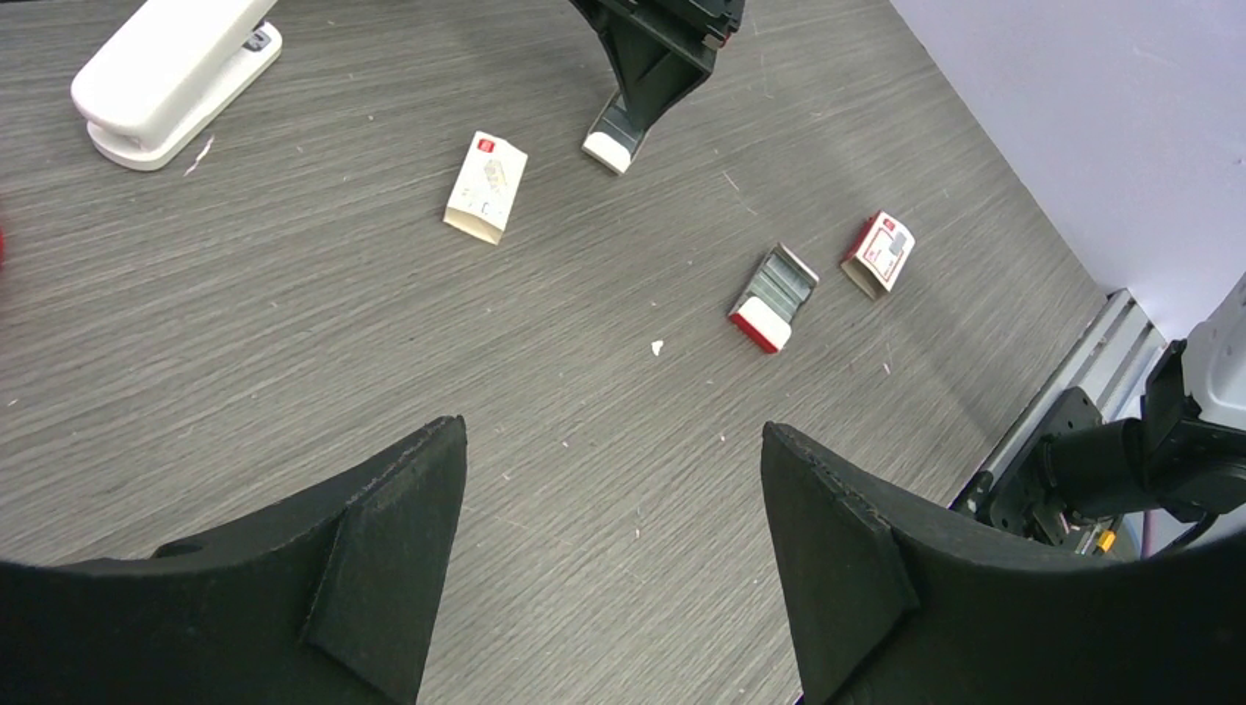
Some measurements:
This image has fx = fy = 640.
Operator: teleop here, will the small white box at <487, 184> fit between the pads at 2 cm open? Return a boolean.
Robot: False
Operator: The white stapler at <188, 52> and the small white box at <487, 184>: which of them is farther from the lens?
Robot: small white box
Operator: Work out how far the white stapler at <188, 52> is from the small white box at <487, 184>. I need it in centimeters. Number only.
Robot: 13.5
